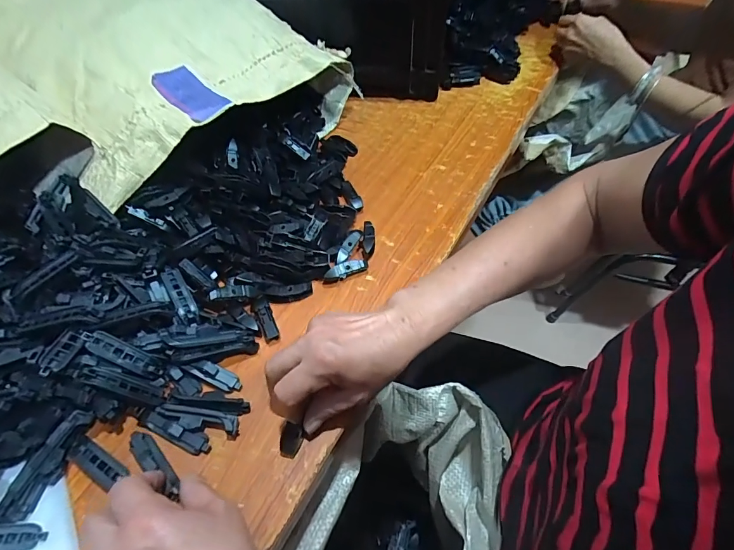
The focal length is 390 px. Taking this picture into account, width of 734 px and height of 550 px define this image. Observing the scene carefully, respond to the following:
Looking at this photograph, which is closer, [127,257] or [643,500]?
[643,500]

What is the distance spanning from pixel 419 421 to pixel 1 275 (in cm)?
45.8

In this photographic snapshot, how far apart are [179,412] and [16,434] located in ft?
0.403

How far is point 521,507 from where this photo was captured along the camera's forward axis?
314 mm

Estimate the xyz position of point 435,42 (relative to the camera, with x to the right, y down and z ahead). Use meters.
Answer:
(0.117, -0.395, 0.656)

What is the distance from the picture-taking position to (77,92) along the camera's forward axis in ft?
1.499

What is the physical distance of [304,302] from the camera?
42.3 cm

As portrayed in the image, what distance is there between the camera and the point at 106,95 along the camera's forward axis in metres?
0.446

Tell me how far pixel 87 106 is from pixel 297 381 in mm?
419

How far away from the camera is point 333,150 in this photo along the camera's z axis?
55.4cm

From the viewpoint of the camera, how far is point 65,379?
0.332 meters

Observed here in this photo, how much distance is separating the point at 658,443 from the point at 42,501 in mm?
442

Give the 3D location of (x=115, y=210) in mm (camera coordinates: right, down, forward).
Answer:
(-281, -73, 432)

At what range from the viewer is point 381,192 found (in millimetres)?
524

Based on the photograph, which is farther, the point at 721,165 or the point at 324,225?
the point at 324,225

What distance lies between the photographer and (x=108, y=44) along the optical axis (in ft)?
1.555

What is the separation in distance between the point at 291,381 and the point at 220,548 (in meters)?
0.111

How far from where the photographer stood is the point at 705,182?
0.773 ft

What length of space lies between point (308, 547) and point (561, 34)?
80.0 cm

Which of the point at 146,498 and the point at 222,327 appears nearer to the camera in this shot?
the point at 146,498

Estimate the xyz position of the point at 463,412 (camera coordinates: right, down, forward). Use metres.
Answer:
(0.101, 0.145, 0.406)

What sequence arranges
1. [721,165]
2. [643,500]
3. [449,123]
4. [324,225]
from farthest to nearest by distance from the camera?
[449,123] > [324,225] > [721,165] > [643,500]

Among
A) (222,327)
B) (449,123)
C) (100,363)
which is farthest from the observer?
(449,123)
